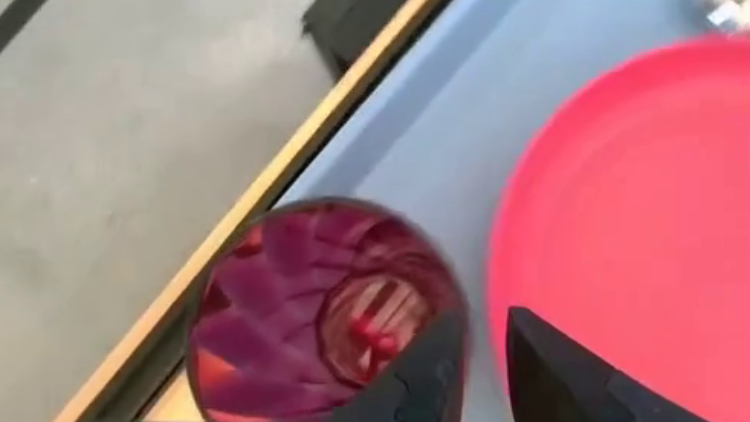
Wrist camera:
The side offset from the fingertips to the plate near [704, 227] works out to 120 mm right.
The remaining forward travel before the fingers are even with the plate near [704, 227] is 132 mm.
